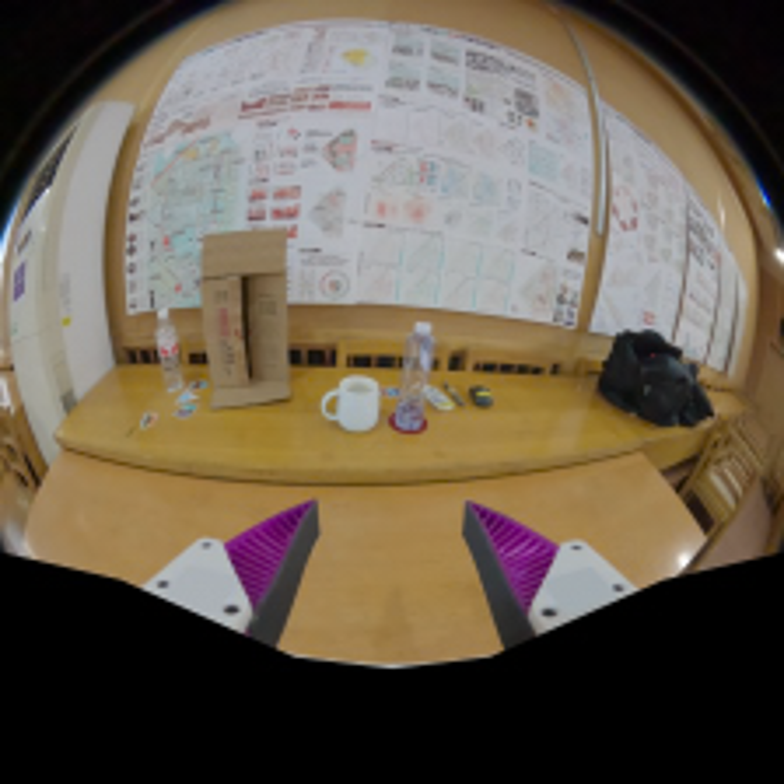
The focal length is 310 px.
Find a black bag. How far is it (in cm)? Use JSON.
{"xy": [645, 376], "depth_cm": 74.2}
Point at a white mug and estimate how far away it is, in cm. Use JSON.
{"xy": [358, 397], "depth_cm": 60.7}
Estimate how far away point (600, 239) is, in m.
0.860
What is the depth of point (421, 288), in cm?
89.1
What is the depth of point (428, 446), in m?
0.636
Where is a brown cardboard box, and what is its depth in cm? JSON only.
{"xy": [243, 274], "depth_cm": 62.0}
